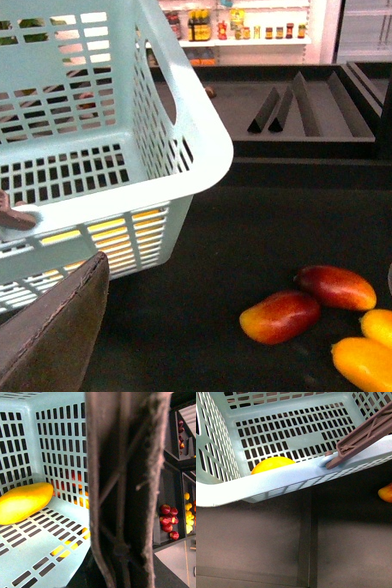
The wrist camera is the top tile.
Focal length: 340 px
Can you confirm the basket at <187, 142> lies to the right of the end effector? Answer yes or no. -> no
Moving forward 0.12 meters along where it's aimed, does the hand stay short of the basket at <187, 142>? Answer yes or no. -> yes
